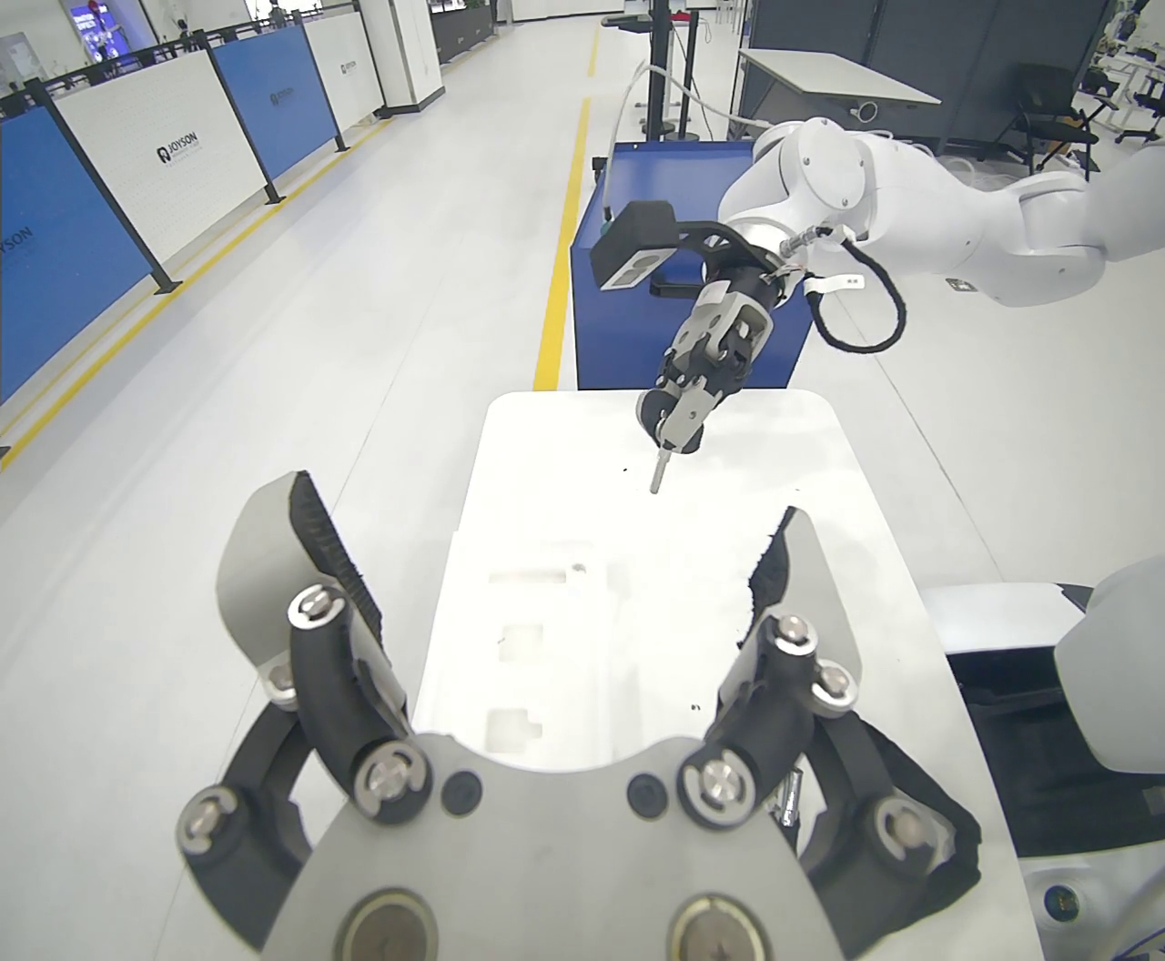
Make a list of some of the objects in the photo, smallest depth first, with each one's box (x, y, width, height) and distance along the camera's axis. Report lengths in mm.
- white folding table: [413, 389, 629, 572], 500 mm
- blue partition panel: [571, 142, 241, 247], 793 mm
- white folding table: [739, 49, 202, 84], 1792 mm
- white partition panel: [57, 51, 208, 209], 2519 mm
- blue partition panel: [213, 26, 126, 151], 3289 mm
- white partition panel: [305, 13, 80, 119], 3992 mm

